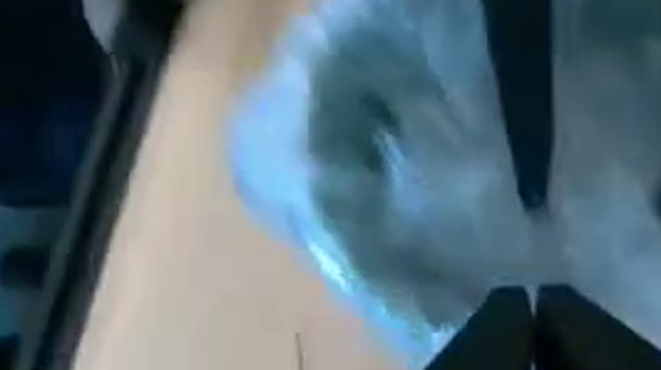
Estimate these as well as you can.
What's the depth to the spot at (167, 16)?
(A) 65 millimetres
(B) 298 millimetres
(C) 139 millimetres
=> B
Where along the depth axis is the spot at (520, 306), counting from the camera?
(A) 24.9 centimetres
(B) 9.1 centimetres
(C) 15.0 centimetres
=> B
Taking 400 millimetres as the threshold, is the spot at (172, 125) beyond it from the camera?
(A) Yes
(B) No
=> B
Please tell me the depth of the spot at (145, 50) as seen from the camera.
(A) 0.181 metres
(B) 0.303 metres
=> B
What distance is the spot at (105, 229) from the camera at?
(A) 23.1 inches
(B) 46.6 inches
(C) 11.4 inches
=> C
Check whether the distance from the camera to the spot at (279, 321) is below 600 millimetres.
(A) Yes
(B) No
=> A
